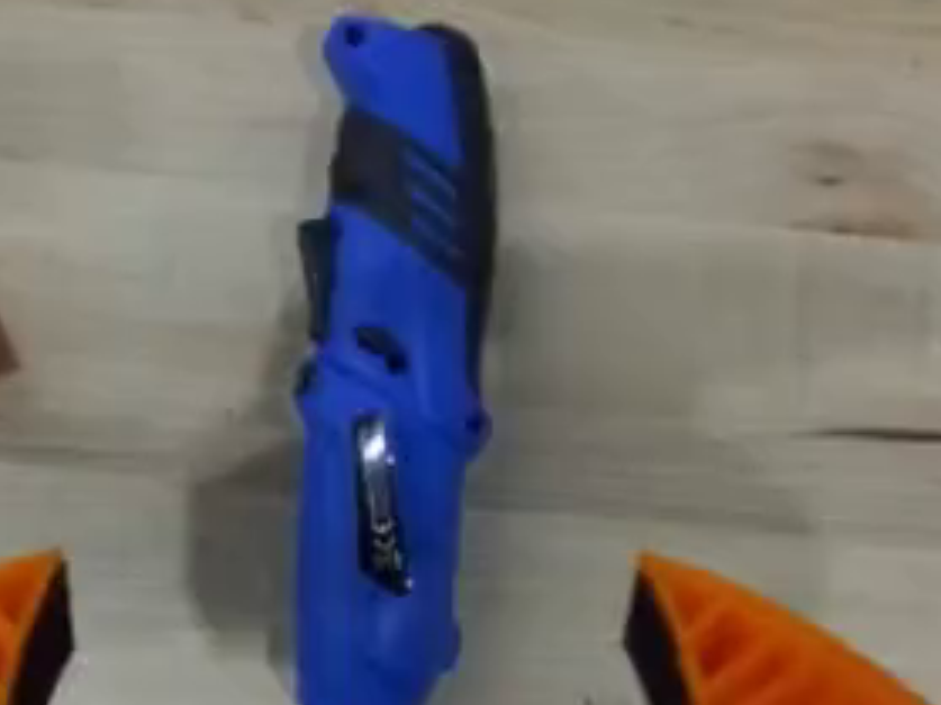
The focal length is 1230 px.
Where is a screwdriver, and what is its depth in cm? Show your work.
Position in the image: (386, 413)
Endpoints: (297, 416), (486, 420)
Apparent span = √((486 − 297)² + (420 − 416)²) = 189 px
Actual span ≈ 5.4 cm
Distance = focal length × actual span / apparent span = 1230 × 5.4 / 189 = 35.1 cm
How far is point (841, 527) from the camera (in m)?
0.38
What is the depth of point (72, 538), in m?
0.39
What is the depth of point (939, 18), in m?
0.37
